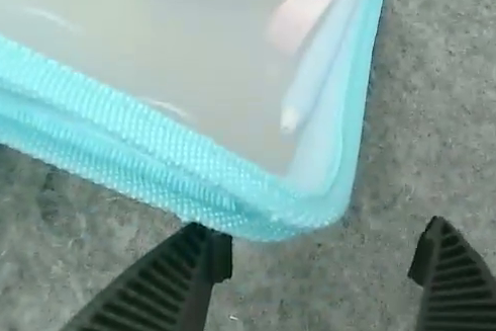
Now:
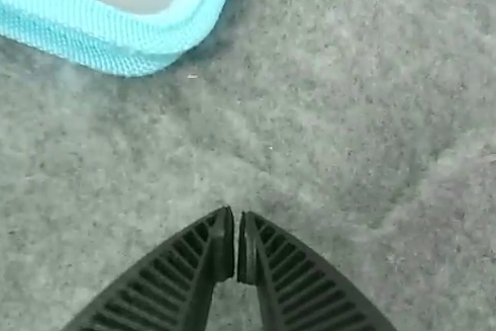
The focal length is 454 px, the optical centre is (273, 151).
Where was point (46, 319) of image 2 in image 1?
out of view
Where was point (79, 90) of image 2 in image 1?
hidden
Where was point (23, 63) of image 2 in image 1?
hidden
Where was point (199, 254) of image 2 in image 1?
on the gripper
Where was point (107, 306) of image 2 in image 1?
on the gripper
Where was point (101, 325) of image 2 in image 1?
on the gripper
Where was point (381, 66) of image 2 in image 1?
[384, 318]
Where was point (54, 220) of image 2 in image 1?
out of view
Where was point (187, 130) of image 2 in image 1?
out of view
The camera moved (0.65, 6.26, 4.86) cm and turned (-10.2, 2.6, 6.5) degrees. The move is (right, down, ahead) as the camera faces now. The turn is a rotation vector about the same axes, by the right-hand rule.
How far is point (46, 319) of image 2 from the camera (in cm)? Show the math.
Match in image 1: out of view, so can't triangulate
Depth ~ 12.9 cm
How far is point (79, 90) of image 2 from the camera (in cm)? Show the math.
Match in image 1: hidden, so can't triangulate
Depth ~ 14.1 cm
